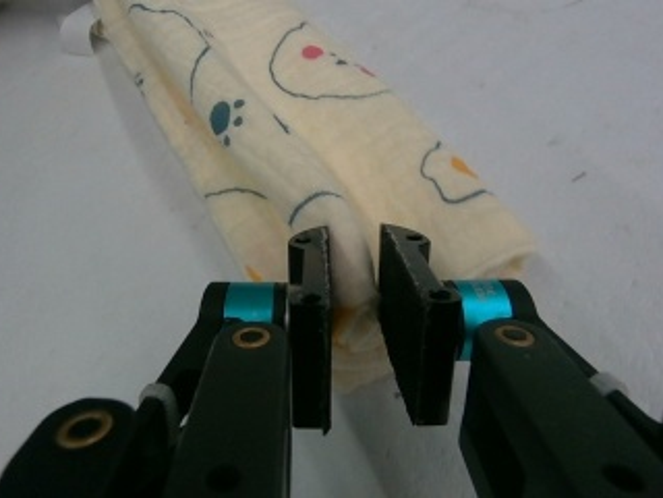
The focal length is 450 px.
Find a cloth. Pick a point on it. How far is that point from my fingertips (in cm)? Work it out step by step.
Where the fingertips would meet: at (343, 274), depth ~ 11.2 cm
Cloth: at (307, 167), depth ~ 11.2 cm
Forward = object depth - fingertip depth = 11.2 - 11.2 = 0.0 cm
Right of the fingertips ~ -0.9 cm
Down from the fingertips ~ -2.7 cm
Total distance = sqrt(forward**2 + right**2 + down**2) = sqrt(0.0**2 + (-0.9)**2 + (-2.7)**2) = 2.8 cm
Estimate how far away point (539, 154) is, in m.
0.135
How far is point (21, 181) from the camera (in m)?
0.208
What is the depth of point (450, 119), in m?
0.152
